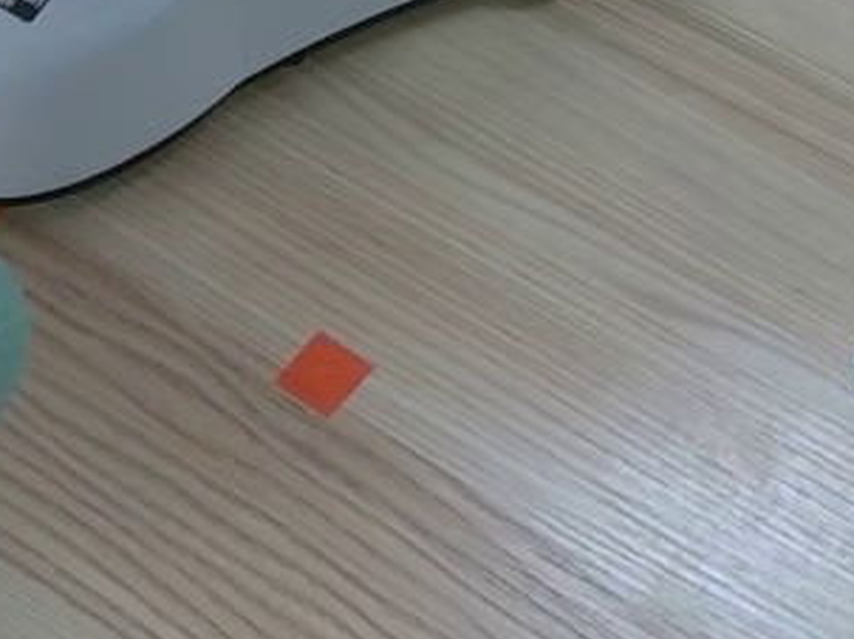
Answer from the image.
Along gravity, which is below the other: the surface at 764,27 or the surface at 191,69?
The surface at 764,27
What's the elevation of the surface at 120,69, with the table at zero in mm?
48mm
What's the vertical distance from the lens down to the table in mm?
281mm
